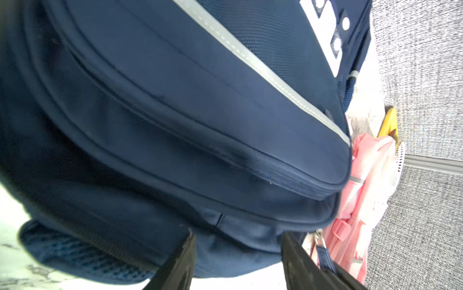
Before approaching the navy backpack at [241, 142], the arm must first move 4 mm to the right and 48 mm up.
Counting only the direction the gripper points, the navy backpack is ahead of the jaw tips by 20 mm.
